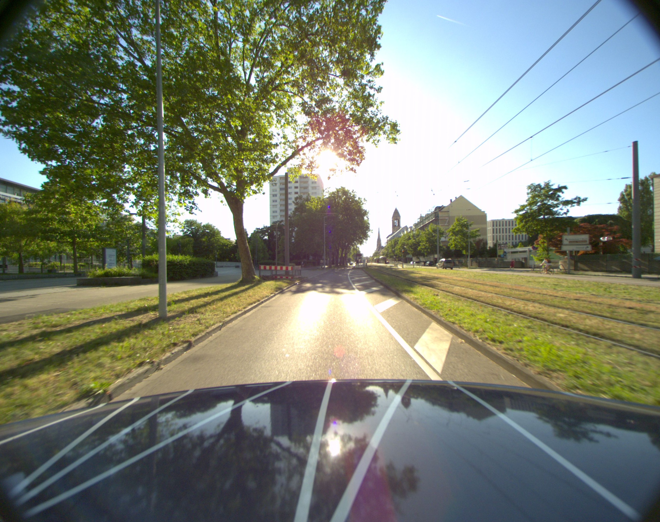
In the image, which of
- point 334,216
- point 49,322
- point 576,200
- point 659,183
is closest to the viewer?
point 49,322

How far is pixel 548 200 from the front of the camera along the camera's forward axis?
975 inches

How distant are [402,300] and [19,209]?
31463 millimetres

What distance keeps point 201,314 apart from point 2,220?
2396 centimetres

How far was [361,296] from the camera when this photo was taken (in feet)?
34.1

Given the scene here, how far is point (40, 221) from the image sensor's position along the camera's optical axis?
1769 centimetres

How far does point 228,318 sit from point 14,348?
11.8 ft

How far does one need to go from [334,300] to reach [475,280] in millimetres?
11413

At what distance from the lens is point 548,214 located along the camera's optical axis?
25.3 meters

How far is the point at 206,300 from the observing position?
8.59 m

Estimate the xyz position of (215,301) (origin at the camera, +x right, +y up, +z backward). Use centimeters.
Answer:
(-426, -137, -849)

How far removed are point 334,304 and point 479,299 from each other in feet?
17.2

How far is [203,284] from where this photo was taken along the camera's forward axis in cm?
1452

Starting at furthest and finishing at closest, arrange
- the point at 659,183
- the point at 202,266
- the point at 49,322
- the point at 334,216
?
the point at 659,183
the point at 334,216
the point at 202,266
the point at 49,322

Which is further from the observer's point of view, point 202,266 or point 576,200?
point 576,200

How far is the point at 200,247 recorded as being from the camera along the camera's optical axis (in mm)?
70787

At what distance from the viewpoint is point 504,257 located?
41.8m

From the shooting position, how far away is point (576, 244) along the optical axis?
23.1 m

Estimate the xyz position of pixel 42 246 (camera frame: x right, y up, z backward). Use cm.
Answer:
(-2344, 136, -1880)

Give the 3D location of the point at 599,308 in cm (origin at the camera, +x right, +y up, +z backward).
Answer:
(765, -127, -661)

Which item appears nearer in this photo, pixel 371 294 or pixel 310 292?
pixel 371 294

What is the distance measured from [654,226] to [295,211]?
89.7 metres

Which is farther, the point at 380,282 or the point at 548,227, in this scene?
the point at 548,227
